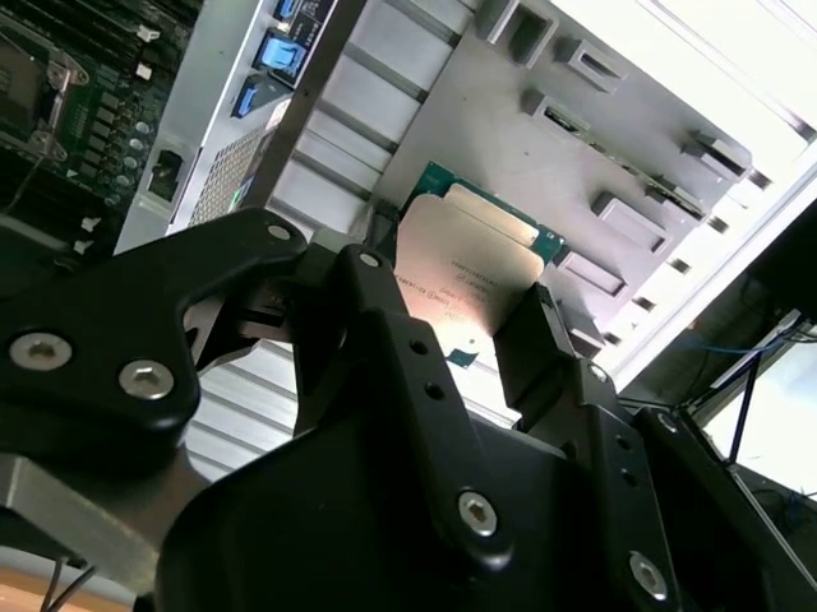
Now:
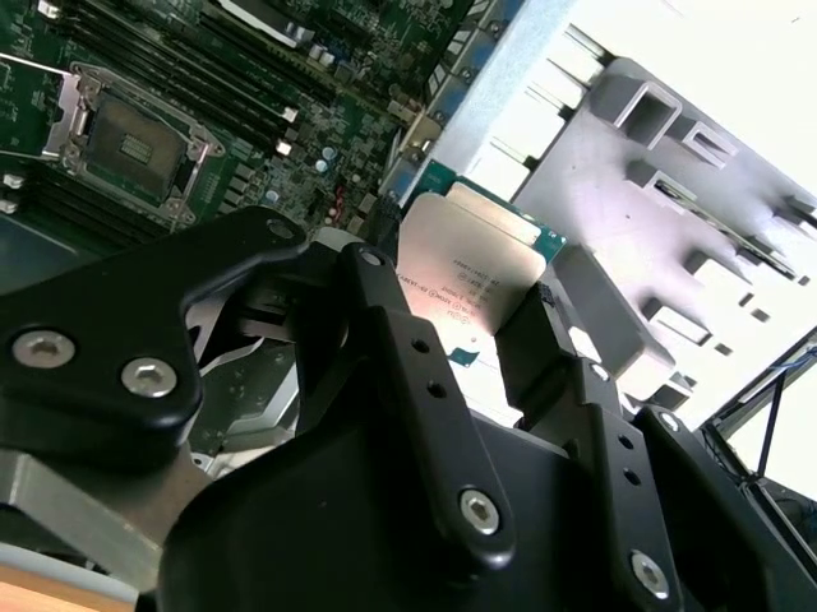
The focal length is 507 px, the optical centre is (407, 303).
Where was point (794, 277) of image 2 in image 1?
[702, 217]
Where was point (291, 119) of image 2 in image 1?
[147, 38]
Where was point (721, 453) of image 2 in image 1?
[696, 440]
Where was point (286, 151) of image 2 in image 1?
[146, 74]
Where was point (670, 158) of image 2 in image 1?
[563, 85]
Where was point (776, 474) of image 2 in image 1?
[752, 465]
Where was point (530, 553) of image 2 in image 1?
on the gripper
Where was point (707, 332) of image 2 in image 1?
[621, 281]
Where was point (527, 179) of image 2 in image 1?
[417, 112]
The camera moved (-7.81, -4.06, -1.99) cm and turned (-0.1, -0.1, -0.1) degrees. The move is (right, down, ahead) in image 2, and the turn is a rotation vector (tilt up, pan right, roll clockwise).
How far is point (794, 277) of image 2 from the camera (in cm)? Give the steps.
Match in image 1: (702, 217)
Lens distortion: small
Without the rotation = (702, 217) rotated by (0.1, 0.1, 0.1) degrees = (703, 217)
Disparity in x = 703 − 794 = -91 px
Pixels from centre = 703 − 407 = 296 px
Depth = (focal length × move right − pixels from centre × move ahead) / disparity = (507 × (-7.81) − 296 × (-1.99)) / (-91) = (-3959.67 − (-589.04)) / (-91) = -3370.63 / (-91) = 37.0 cm
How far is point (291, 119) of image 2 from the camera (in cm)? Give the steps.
Match in image 1: (147, 38)
Lens distortion: small
Without the rotation = (147, 38) rotated by (0.1, 0.1, 0.1) degrees = (148, 37)
Disparity in x = 148 − 291 = -143 px
Pixels from centre = 148 − 407 = -259 px
Depth = (focal length × move right − pixels from centre × move ahead) / disparity = (507 × (-7.81) − (-259) × (-1.99)) / (-143) = (-3959.67 − 515.41) / (-143) = -4475.08 / (-143) = 31.3 cm
